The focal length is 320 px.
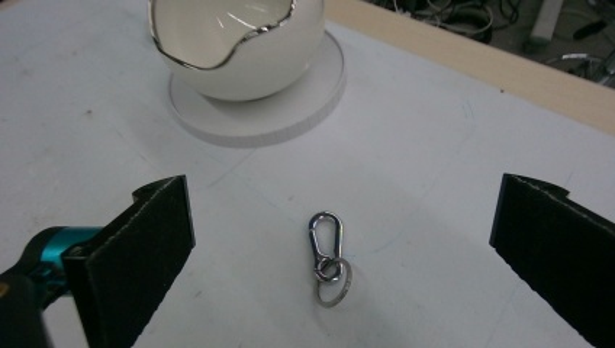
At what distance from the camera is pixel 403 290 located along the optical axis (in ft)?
0.618

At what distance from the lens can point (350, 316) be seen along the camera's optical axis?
183 millimetres

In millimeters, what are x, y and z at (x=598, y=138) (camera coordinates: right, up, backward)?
(217, 26, -234)

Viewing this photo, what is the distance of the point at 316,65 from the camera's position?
0.287 metres

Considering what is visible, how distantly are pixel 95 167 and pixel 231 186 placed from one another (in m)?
0.125

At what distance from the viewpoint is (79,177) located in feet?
0.855

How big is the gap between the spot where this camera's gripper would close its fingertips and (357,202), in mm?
115

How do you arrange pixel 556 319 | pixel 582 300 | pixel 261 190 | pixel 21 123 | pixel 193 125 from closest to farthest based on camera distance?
1. pixel 582 300
2. pixel 556 319
3. pixel 261 190
4. pixel 193 125
5. pixel 21 123

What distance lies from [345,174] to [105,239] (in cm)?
19.0

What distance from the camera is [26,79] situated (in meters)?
0.345

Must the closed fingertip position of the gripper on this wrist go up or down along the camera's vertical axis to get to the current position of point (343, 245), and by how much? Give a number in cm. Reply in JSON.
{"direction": "down", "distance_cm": 4.1}

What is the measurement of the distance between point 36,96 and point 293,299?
0.342 meters

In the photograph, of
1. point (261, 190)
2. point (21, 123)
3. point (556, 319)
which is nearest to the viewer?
point (556, 319)

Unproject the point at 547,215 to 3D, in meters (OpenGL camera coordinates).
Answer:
(0.058, -0.010, -0.076)

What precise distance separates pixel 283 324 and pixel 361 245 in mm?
68

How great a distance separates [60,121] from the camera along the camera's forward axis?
0.301 m

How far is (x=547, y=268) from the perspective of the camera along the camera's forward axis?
2.99 inches

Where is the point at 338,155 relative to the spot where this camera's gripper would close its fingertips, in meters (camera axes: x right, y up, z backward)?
(0.016, 0.020, -0.135)

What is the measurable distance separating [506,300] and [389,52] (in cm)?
23.4

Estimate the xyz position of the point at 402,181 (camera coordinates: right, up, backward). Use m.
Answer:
(0.069, -0.006, -0.229)

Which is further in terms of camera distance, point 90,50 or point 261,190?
point 90,50

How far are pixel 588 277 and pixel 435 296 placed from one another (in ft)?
0.428

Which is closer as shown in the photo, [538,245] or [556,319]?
[538,245]

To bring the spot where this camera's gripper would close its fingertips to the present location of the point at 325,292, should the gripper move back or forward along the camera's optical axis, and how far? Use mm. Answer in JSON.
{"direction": "forward", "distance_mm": 80}

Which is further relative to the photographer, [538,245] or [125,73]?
[125,73]

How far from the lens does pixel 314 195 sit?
0.755ft

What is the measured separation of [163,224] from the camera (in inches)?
3.09
